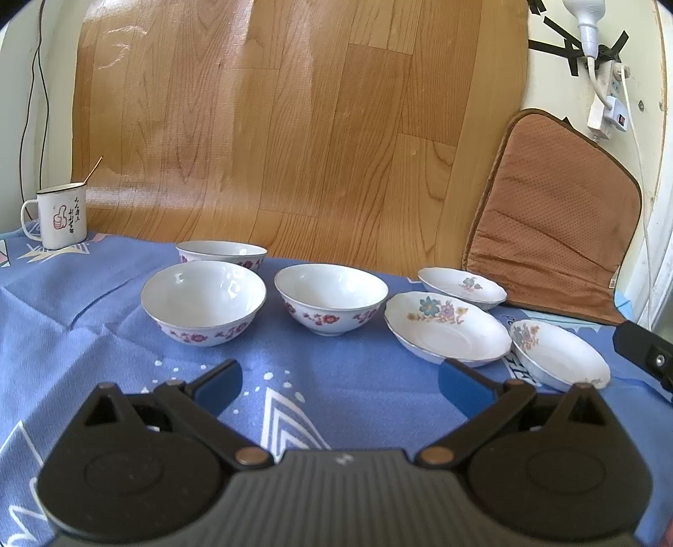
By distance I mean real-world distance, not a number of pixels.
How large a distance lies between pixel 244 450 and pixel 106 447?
0.114ft

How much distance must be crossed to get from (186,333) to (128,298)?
0.397ft

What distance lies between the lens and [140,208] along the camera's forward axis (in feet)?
1.364

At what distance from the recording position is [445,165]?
1.341 ft

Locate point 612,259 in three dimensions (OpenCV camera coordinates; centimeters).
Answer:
(52.2, -5.7, 44.3)

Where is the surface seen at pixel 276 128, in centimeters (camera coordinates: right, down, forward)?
(-9.4, -22.4, 38.9)

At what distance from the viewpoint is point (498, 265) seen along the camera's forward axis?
444 millimetres

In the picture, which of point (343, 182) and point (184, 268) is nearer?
point (184, 268)

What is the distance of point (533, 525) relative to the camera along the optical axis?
0.114 ft

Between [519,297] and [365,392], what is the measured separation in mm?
314

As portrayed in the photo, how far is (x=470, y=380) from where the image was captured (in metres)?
0.106

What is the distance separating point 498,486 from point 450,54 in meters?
0.475

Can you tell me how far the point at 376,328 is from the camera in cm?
27.0

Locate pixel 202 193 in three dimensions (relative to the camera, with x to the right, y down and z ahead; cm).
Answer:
(-21.6, -14.5, 42.6)

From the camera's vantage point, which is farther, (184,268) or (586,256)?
(586,256)

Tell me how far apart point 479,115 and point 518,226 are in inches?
7.02

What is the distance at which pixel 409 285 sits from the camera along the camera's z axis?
371 mm

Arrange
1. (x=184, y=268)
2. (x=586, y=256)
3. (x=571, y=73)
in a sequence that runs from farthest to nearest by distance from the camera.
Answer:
1. (x=586, y=256)
2. (x=571, y=73)
3. (x=184, y=268)

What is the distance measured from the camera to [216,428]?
69 millimetres

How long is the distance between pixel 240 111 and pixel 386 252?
0.295 meters

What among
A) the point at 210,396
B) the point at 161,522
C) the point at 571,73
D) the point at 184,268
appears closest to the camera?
the point at 161,522

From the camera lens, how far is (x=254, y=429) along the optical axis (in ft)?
0.500

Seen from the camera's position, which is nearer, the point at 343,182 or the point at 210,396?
the point at 210,396
